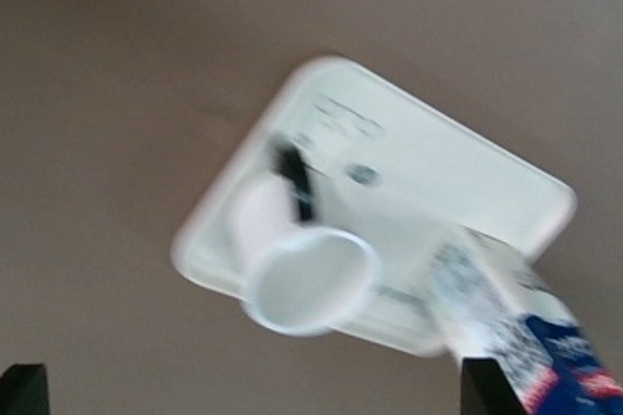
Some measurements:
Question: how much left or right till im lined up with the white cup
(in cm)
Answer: Right 1.5 centimeters

